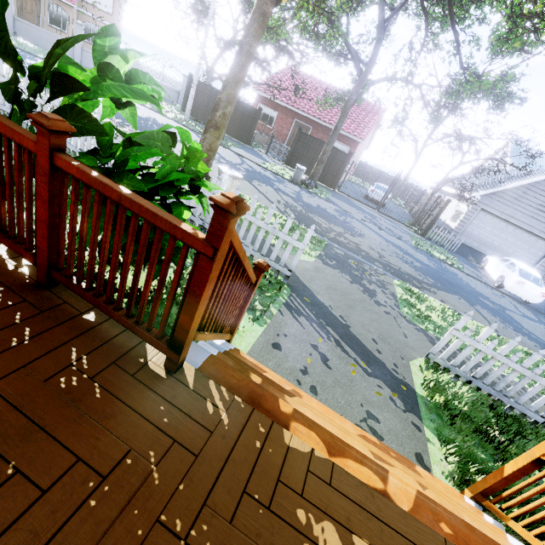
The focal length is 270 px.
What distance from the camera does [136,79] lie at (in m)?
3.00

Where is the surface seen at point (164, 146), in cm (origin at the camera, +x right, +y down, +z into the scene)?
(-109, -127, 275)

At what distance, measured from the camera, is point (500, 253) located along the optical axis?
1852 centimetres

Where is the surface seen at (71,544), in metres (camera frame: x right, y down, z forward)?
(-0.73, 0.99, 0.99)

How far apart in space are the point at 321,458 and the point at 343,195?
62.7 feet

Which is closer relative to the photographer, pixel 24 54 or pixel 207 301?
pixel 207 301

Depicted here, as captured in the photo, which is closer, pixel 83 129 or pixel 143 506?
pixel 143 506

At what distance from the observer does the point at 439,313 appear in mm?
7164

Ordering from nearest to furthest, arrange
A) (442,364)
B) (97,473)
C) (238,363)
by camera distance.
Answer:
(97,473)
(238,363)
(442,364)

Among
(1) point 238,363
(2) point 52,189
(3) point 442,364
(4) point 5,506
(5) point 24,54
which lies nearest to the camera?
(4) point 5,506

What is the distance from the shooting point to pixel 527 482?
7.40 ft

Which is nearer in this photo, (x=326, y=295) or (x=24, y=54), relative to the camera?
(x=326, y=295)

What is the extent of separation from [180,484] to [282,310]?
3.08 m

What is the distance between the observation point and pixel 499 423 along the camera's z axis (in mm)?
4109

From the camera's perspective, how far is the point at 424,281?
9680 millimetres

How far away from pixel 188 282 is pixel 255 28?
26.4 feet

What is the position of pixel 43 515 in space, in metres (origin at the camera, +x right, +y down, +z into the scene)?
(-0.86, 0.91, 1.02)

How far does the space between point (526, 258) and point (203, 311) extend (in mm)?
23877

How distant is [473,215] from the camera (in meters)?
18.2

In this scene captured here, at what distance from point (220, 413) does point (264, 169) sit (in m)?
15.4

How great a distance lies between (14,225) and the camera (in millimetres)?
1812

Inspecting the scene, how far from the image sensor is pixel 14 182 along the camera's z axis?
1.75 m

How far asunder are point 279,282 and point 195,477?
381 centimetres
